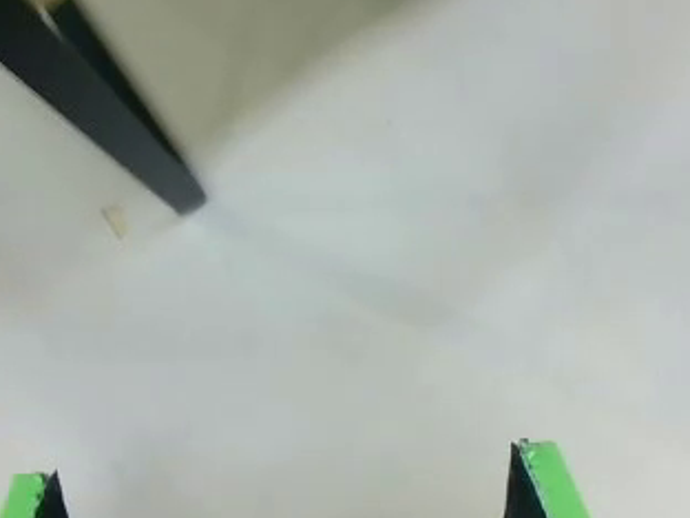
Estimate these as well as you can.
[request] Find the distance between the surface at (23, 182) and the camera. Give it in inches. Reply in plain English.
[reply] It's 10.7 inches away.
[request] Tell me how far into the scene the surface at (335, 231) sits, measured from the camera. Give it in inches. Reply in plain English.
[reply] Looks like 10.5 inches.
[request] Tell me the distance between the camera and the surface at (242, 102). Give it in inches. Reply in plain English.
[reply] Estimated at 10.8 inches.
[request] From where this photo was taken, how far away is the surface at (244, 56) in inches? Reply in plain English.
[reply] 10.9 inches.
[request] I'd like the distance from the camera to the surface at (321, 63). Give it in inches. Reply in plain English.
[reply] 10.8 inches or so.
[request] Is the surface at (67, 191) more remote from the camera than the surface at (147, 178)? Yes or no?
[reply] Yes.
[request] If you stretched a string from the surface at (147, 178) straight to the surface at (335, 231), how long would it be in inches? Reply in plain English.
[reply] The distance is about 2.8 inches.
